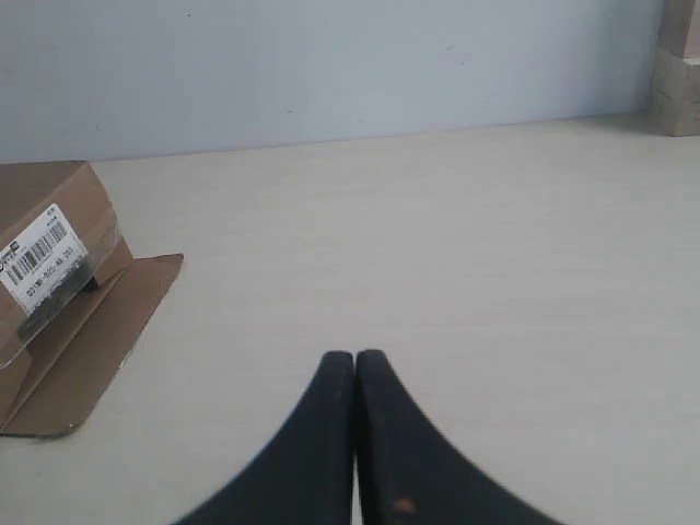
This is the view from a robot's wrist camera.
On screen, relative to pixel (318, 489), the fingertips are higher.
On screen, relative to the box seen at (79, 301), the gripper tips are lower.
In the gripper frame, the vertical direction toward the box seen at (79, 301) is down.
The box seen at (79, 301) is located 0.399 meters from the end effector's fingertips.
